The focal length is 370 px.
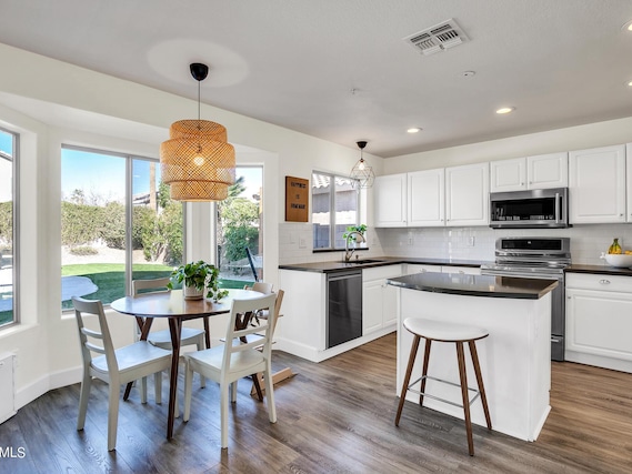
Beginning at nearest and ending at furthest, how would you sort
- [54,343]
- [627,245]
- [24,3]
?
[24,3] < [54,343] < [627,245]

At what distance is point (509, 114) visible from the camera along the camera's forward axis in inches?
152

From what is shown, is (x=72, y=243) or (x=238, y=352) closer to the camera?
(x=238, y=352)

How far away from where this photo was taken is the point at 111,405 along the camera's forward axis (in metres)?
2.15

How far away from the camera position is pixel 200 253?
3986 mm

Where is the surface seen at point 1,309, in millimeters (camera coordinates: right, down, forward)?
(-2426, 557, 2755)

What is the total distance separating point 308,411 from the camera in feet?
8.93

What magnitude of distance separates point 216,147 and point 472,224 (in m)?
3.49

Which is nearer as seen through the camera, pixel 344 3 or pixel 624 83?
pixel 344 3

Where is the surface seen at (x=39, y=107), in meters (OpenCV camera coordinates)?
(-2.00, -0.94, 2.59)

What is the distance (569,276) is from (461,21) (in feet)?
9.41

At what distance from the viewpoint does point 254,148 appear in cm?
392

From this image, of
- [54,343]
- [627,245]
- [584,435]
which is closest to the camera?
[584,435]

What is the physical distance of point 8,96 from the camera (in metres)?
2.38

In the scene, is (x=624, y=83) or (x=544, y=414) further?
(x=624, y=83)

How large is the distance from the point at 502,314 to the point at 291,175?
2.70 meters

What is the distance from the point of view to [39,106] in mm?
2568

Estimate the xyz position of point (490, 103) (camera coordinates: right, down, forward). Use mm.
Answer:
(1628, -1249, 3538)

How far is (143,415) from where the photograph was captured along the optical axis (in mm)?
2580

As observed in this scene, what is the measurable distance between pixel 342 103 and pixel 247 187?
4.88 feet

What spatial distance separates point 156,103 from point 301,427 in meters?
2.79

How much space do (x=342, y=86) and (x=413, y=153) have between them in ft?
9.16

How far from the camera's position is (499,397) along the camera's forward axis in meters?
2.45
